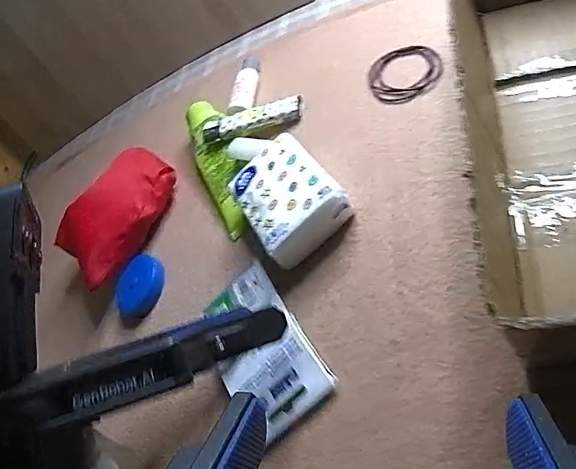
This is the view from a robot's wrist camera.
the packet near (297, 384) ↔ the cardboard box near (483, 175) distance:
14.0 cm
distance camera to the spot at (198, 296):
32.9 cm
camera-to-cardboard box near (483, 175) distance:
17.8 cm
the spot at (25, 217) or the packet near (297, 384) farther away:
the packet near (297, 384)
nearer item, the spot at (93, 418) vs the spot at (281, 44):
the spot at (93, 418)
